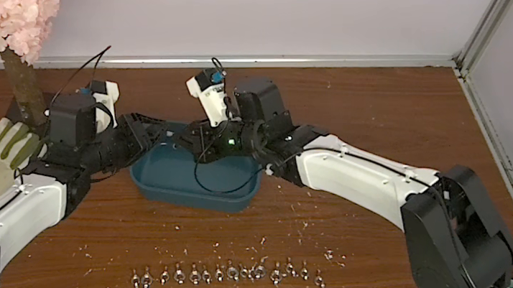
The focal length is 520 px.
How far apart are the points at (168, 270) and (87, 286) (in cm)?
14.3
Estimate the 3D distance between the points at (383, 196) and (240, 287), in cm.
40.0
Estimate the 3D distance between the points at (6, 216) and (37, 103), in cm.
55.2
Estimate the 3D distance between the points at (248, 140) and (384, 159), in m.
0.220
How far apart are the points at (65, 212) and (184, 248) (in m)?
0.328
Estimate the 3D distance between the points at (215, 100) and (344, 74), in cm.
50.5
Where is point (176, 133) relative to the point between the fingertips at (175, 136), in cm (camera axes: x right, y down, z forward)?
0.1, -0.4, -1.0
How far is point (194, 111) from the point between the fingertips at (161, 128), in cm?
8.1
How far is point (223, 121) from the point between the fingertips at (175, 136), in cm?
11.0
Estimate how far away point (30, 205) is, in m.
0.594
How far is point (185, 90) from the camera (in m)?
0.855
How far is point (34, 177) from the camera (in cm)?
66.2
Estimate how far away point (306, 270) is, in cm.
90.5
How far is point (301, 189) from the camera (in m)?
0.701
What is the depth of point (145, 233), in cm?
96.4
